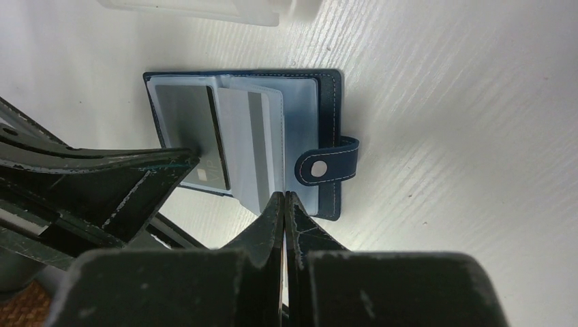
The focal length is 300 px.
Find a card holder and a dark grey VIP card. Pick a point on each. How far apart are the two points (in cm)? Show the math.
Card holder: pixel (275, 108), depth: about 17.1 cm
Dark grey VIP card: pixel (187, 112), depth: about 22.1 cm
Difference across the image: about 6.8 cm
Depth difference = 22.1 - 17.1 = 5.0 cm
Distance = sqrt(difference across the image^2 + depth difference^2) = sqrt(6.8^2 + 5.0^2) = 8.4 cm
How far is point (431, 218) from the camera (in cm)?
18.1
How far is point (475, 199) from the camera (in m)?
0.165
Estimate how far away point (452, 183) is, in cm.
16.7
